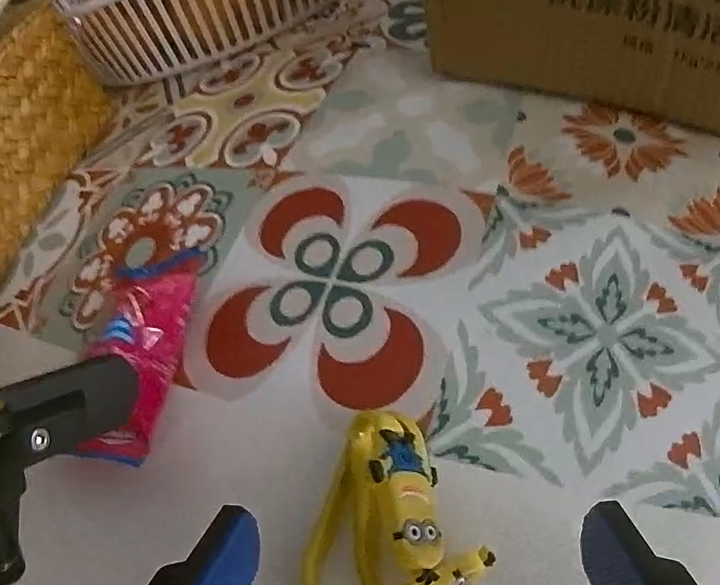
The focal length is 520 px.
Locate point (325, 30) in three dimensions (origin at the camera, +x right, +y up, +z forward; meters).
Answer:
(-0.024, 0.159, 0.286)

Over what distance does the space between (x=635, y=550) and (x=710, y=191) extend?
0.153 meters

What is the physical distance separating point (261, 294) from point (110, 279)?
7.8cm

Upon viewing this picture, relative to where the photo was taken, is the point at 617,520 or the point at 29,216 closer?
the point at 617,520

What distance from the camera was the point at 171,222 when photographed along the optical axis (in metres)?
0.216

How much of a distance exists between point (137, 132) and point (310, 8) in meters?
0.127

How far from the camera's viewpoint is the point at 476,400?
14.4 centimetres

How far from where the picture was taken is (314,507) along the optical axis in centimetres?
13.7

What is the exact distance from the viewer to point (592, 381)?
0.140 metres

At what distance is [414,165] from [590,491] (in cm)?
13.7

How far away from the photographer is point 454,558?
11.1 centimetres

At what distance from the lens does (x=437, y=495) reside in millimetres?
132

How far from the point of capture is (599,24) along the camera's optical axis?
6.64 inches

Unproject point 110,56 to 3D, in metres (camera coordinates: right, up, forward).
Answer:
(-0.155, 0.150, 0.272)

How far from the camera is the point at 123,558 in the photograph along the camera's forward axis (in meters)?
0.140

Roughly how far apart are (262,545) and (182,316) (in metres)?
0.079

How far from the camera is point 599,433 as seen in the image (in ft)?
0.429

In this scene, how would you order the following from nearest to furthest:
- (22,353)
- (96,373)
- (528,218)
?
1. (96,373)
2. (528,218)
3. (22,353)

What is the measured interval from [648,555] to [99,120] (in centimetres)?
33.1

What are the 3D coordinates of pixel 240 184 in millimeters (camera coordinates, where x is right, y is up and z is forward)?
(-52, 48, 218)

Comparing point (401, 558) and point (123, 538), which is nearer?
point (401, 558)

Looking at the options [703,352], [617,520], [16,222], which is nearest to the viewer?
[617,520]

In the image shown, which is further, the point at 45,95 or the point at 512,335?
the point at 45,95
